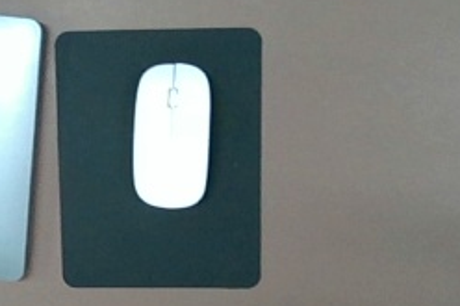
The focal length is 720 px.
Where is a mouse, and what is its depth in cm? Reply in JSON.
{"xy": [171, 128], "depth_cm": 55.9}
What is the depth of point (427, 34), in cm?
55.6
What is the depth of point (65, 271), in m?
0.599
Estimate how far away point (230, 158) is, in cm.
57.7
